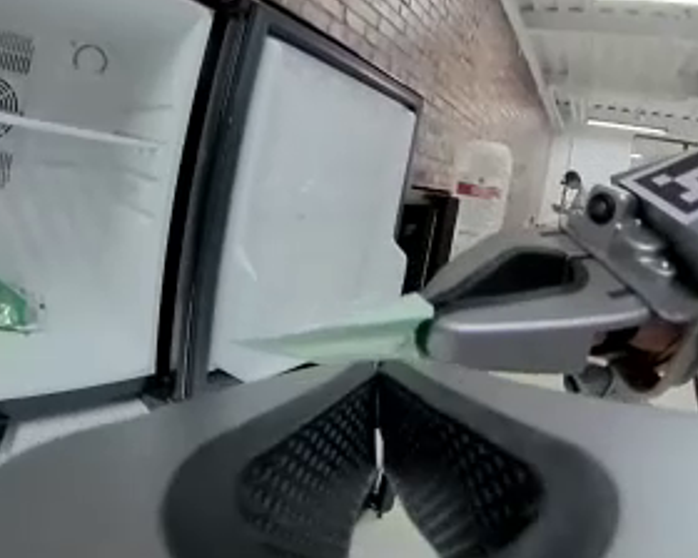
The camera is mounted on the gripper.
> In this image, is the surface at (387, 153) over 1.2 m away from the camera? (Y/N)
N.
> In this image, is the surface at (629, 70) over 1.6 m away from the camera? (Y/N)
Y.
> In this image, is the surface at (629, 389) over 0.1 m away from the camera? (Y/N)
Y.
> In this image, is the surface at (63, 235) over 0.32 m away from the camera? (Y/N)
Y.
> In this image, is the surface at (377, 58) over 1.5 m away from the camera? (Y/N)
N.
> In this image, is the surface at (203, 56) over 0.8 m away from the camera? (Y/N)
N.
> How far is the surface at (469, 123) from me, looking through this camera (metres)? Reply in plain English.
2.031 m or so.
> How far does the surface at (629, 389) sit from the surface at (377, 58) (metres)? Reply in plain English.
It comes to 1.247 m.
